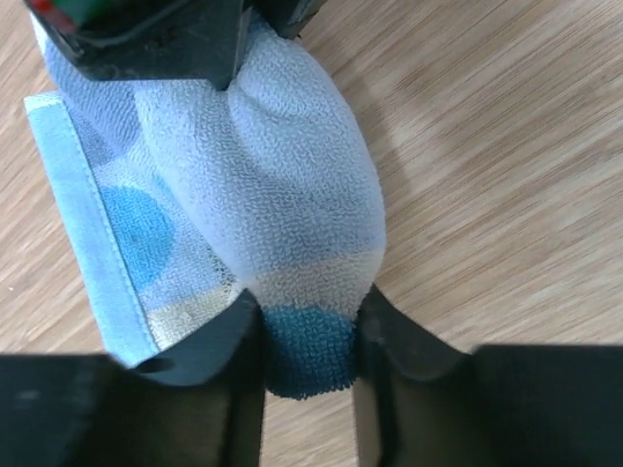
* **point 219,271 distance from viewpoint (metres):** 0.160
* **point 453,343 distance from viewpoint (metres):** 0.157
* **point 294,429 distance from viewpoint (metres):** 0.187
